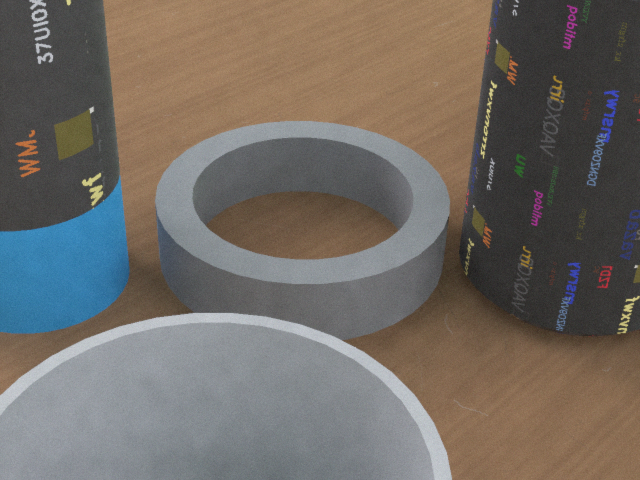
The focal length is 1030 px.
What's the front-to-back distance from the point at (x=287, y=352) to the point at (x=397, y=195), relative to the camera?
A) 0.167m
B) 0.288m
A
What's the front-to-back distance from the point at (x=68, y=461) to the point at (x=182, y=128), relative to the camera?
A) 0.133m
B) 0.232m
B
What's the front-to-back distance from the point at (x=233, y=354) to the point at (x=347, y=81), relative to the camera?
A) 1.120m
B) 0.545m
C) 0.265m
C
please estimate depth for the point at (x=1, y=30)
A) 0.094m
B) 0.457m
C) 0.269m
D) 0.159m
C
